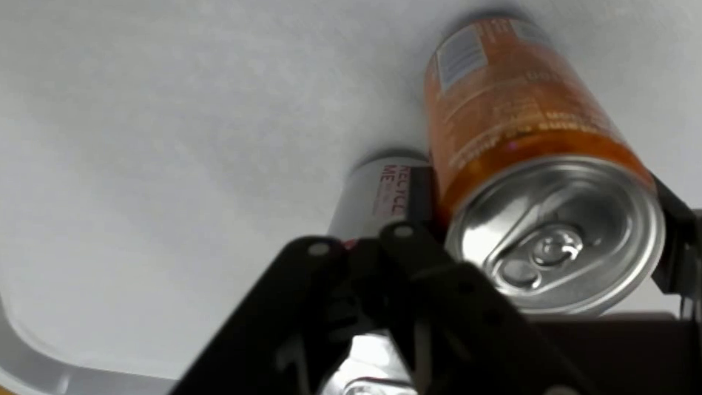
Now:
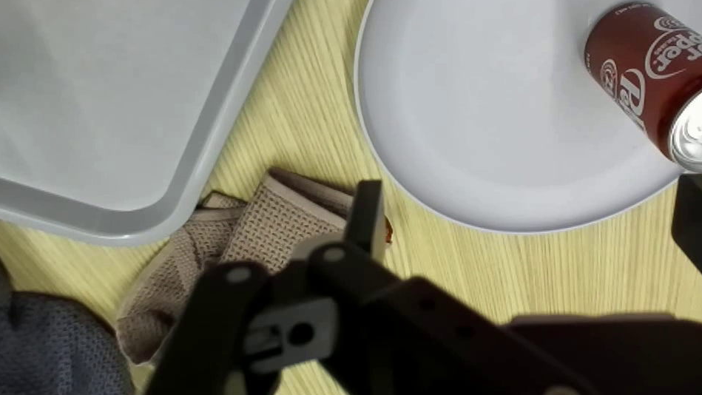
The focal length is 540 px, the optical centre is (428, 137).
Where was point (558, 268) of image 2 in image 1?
out of view
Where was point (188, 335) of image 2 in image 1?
on the gripper
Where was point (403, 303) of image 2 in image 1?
on the gripper
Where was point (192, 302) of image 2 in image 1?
on the gripper
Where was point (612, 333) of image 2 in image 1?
on the gripper
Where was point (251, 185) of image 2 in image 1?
out of view
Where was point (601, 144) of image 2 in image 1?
out of view
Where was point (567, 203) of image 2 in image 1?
out of view
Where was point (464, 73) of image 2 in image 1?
out of view
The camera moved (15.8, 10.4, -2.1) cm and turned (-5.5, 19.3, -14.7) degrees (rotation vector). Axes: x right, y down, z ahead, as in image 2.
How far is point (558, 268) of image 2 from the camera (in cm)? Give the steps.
Same point in image 1: out of view, so can't triangulate
Depth ≈ 46.5 cm
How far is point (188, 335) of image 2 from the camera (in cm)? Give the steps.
Same point in image 1: it moves with the camera, so can't triangulate
Depth ≈ 8.8 cm
